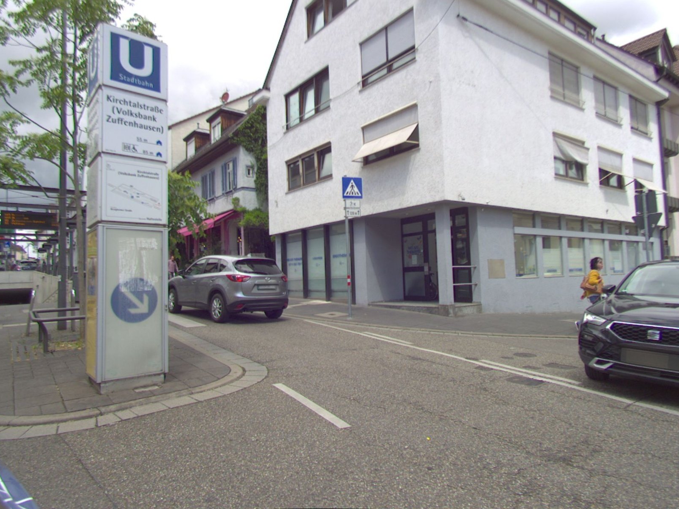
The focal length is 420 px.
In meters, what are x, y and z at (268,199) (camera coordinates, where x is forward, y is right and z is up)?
(17.60, -2.98, 2.23)

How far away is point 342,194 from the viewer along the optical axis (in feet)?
37.0

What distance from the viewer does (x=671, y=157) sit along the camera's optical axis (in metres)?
23.1

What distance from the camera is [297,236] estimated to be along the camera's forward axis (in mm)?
16634

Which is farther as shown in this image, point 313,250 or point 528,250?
point 313,250

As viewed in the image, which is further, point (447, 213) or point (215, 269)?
point (447, 213)

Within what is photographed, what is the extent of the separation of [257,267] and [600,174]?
13.8 m

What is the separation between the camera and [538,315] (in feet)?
37.0

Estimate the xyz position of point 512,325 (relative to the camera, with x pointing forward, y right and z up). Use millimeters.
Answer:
(9625, 3869, -1553)

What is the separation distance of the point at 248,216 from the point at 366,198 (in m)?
8.18

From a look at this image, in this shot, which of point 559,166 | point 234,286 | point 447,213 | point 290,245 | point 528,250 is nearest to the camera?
point 234,286

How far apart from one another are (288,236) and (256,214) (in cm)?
380

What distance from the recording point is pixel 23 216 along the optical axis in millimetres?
13230

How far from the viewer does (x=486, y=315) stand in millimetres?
10778

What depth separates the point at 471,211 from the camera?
1215 centimetres

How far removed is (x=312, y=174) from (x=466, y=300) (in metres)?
7.28

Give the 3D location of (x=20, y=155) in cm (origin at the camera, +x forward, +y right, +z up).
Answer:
(665, -515, 154)

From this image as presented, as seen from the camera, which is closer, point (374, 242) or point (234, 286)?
point (234, 286)

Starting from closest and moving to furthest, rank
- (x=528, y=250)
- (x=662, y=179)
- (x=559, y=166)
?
(x=528, y=250) → (x=559, y=166) → (x=662, y=179)

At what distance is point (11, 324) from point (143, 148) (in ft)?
21.5

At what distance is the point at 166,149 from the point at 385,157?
8.15m

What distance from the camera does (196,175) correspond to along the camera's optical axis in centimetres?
661

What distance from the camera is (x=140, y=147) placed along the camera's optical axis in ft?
15.9
